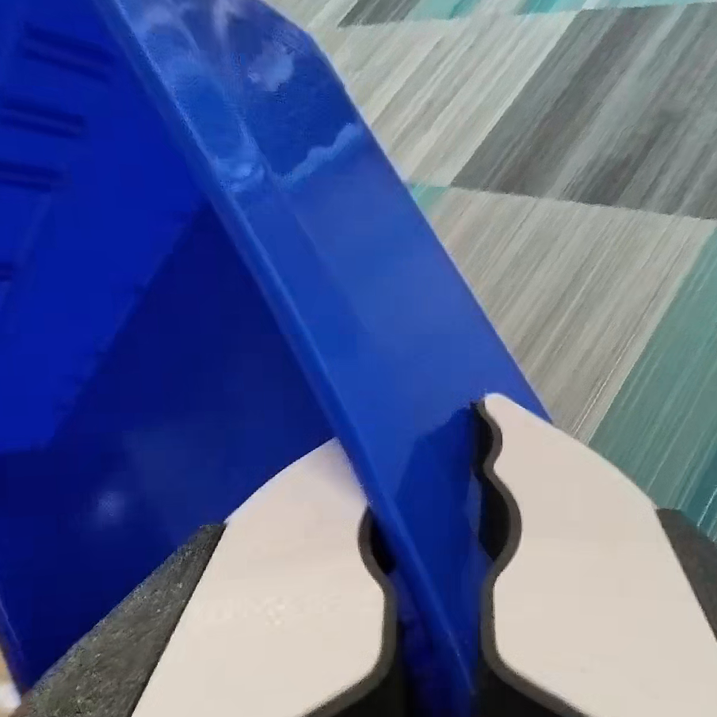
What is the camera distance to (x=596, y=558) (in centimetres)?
7.9

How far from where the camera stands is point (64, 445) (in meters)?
0.352

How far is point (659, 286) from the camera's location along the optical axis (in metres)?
1.587

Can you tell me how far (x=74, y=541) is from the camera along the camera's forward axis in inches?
13.22

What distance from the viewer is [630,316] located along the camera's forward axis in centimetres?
157.7

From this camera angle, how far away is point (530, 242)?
1912 mm

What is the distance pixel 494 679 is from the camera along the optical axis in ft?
0.214

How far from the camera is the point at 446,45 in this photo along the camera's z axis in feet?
9.337
